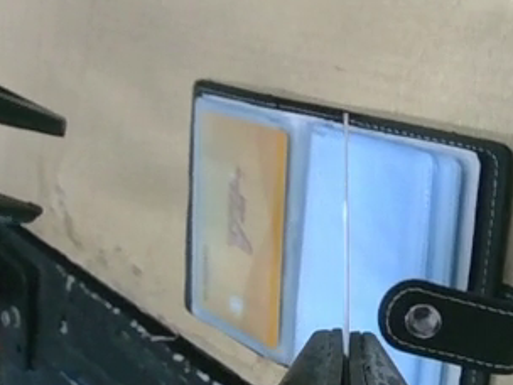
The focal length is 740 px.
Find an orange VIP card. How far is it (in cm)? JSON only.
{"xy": [242, 164], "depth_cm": 28.1}
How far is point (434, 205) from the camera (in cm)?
22.0
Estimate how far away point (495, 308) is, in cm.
20.0
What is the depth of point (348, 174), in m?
0.243
